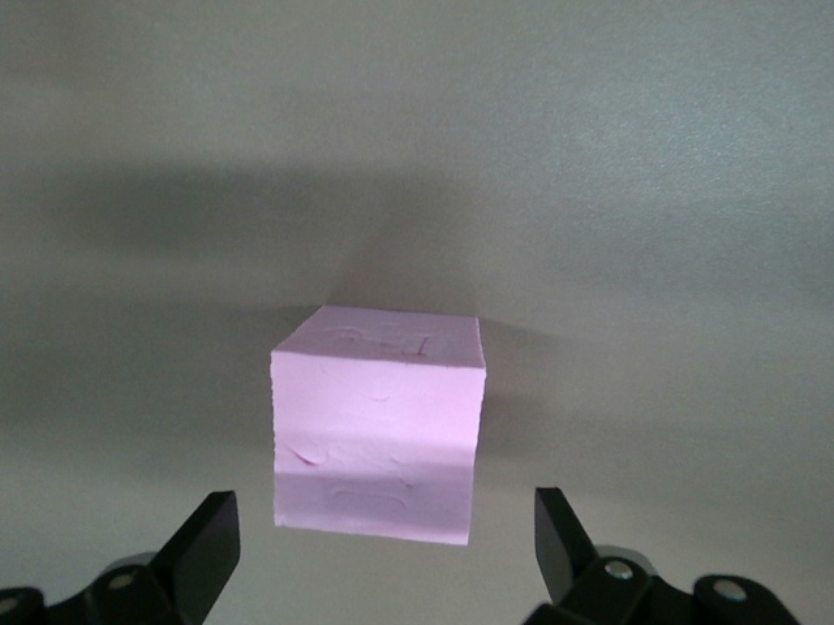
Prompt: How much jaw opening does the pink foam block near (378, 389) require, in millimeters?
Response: 62 millimeters

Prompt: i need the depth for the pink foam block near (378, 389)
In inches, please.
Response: 5.9 inches

